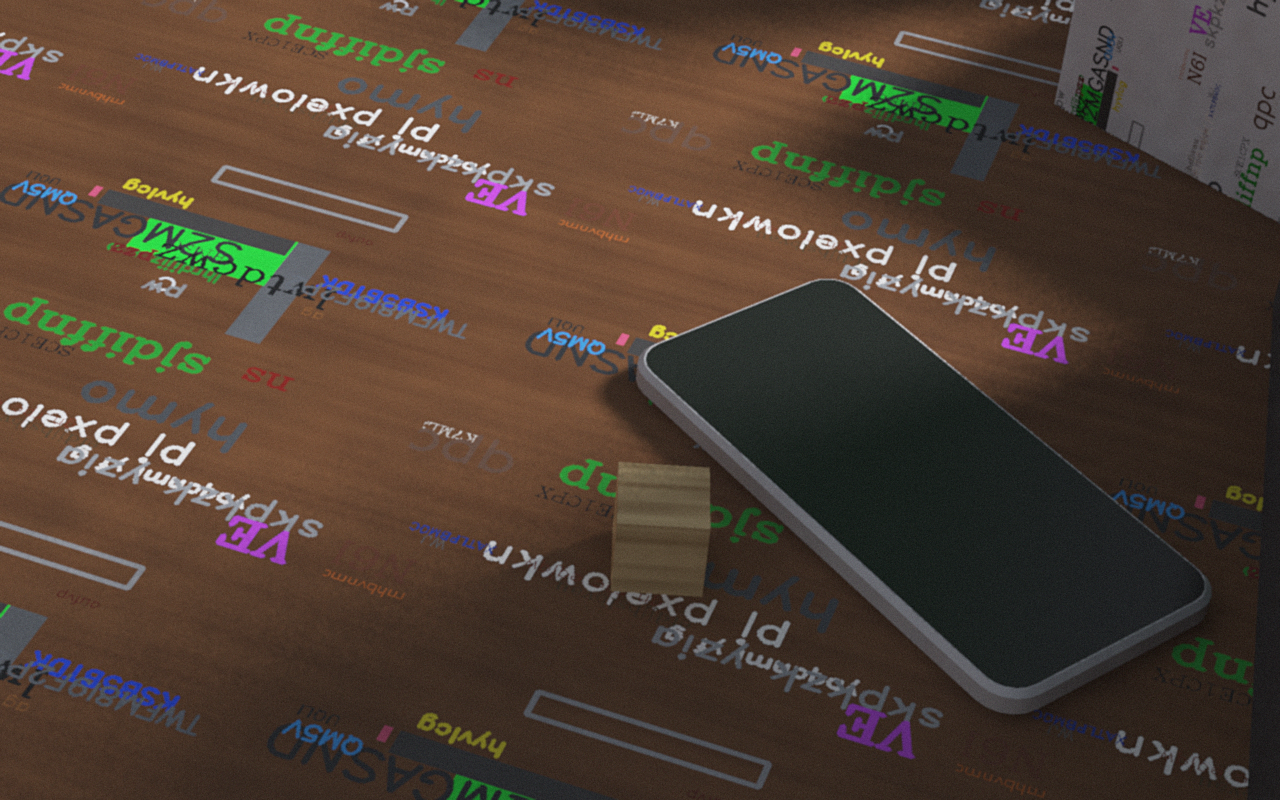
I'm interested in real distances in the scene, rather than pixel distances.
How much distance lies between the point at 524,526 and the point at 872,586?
0.282 ft

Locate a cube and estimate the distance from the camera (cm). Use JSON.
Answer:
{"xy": [660, 529], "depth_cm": 64.5}

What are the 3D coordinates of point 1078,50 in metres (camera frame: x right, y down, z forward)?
(0.129, -0.103, 0.819)

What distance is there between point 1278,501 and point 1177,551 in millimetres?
29

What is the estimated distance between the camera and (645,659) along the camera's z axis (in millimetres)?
642

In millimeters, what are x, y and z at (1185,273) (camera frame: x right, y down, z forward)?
(152, -35, 774)

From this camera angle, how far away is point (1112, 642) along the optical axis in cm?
64.5

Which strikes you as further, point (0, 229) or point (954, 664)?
point (0, 229)

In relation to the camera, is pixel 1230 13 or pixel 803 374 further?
pixel 1230 13

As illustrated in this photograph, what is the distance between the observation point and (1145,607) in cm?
65.5

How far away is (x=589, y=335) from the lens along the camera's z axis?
73.3 centimetres

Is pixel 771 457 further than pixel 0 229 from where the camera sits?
No

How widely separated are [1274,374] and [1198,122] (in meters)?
0.10

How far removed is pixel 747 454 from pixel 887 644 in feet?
0.21

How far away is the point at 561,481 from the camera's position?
687 mm

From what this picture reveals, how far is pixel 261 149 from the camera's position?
787 mm

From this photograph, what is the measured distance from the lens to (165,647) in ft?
2.08

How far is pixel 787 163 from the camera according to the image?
0.80 m
